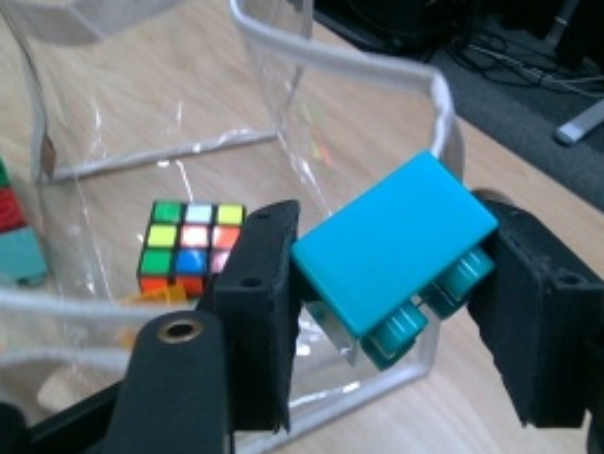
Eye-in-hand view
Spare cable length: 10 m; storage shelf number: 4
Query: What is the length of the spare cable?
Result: The spare cable is 10 m long.
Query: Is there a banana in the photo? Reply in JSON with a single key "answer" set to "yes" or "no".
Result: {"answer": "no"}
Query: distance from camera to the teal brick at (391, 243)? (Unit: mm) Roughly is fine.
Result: 87 millimetres
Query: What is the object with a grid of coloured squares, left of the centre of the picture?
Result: It is a Rubik's cube-style puzzle.
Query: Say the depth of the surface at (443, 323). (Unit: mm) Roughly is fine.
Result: 354 millimetres
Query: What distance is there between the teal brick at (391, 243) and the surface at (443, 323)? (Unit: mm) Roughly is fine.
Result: 288 millimetres
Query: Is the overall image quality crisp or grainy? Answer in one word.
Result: Grainy
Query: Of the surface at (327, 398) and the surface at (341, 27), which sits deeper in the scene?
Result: the surface at (341, 27)
